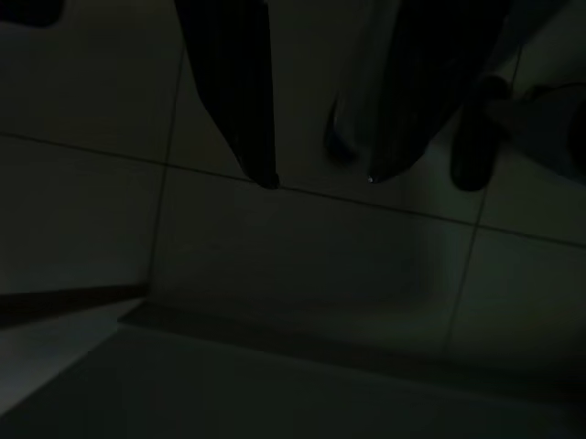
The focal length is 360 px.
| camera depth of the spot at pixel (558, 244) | 67 centimeters |
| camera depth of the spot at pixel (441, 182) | 67 centimeters |
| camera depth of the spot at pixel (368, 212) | 69 centimeters |
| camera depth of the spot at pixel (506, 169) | 66 centimeters |
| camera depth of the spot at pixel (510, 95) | 64 centimeters |
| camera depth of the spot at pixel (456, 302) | 70 centimeters |
